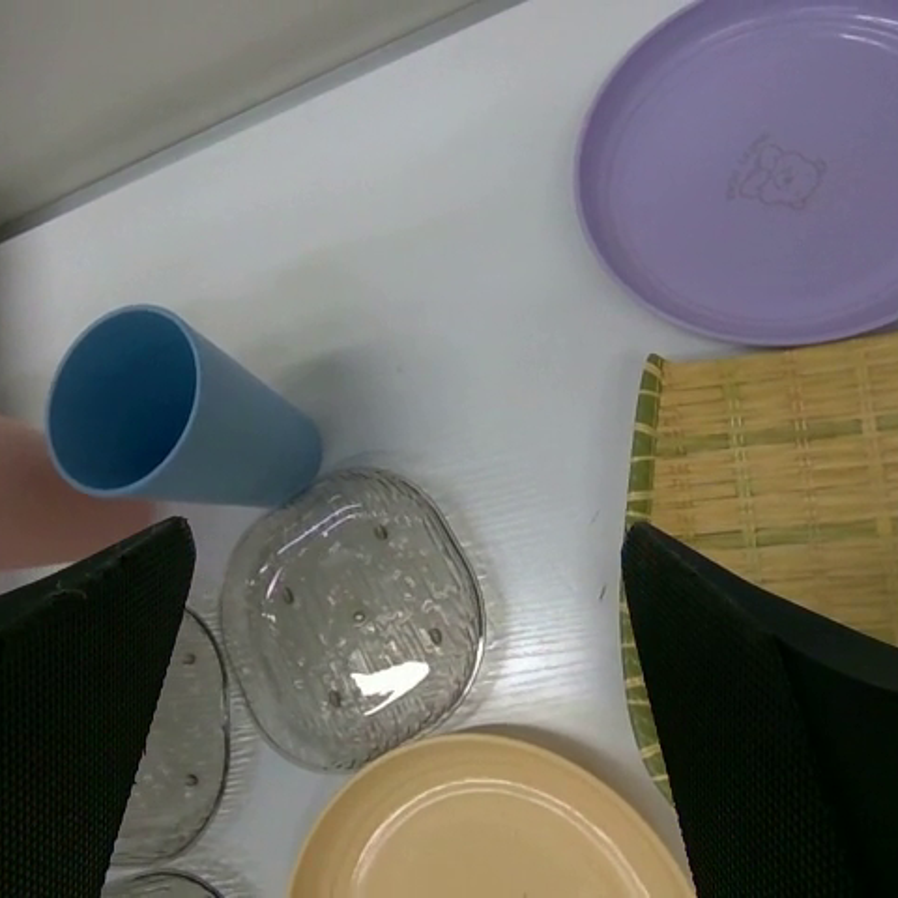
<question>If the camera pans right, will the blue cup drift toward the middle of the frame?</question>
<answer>no</answer>
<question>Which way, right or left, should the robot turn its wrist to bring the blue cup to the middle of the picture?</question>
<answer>left</answer>
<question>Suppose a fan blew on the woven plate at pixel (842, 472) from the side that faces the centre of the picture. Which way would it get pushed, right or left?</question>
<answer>right</answer>
